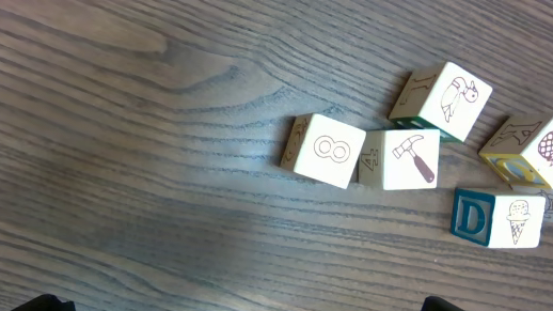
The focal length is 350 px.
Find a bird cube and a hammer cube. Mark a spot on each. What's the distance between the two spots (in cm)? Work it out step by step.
Bird cube: at (448, 98), depth ≈ 17.2 cm
Hammer cube: at (412, 158), depth ≈ 17.4 cm
Gap across the image ≈ 3.4 cm
Depth gap = 17.4 - 17.2 = 0.2 cm
Total distance = √(gap across the image² + depth gap²) = √(3.4² + 0.2²) = 3.4 cm
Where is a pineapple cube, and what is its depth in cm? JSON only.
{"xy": [534, 150], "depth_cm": 18.1}
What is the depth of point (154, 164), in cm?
18.9
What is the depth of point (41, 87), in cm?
17.8
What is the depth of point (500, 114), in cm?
20.8
